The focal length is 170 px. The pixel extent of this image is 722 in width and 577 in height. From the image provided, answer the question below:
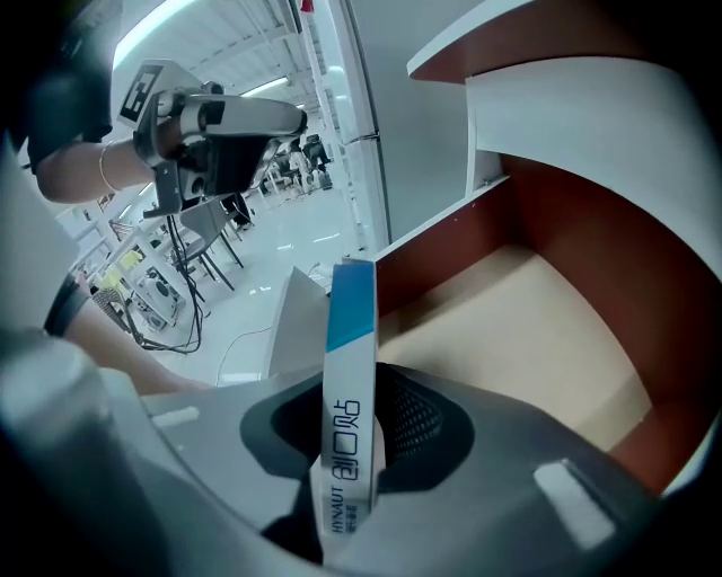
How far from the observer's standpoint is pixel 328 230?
162.3cm

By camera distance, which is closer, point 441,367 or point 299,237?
point 441,367

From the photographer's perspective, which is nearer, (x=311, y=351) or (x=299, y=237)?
(x=311, y=351)

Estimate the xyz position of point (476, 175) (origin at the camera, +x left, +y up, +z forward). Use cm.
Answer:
(-12.7, 11.8, 14.9)

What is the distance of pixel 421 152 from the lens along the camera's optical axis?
1.400 ft

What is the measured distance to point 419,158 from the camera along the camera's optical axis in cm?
43.7

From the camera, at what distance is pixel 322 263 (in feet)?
4.046

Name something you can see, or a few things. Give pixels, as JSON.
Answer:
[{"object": "open drawer", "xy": [531, 327]}]

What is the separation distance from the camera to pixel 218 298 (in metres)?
1.135

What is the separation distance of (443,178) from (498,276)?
1.541 feet

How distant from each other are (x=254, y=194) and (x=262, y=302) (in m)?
3.406

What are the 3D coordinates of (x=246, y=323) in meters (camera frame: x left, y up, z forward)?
(0.692, -0.255, 0.888)

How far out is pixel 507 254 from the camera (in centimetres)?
19.1

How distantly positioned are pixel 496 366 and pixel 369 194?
519mm

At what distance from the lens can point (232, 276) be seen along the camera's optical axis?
52.25 inches

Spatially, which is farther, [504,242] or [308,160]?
[308,160]

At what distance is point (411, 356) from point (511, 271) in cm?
17.3

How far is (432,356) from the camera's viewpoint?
0.188 m
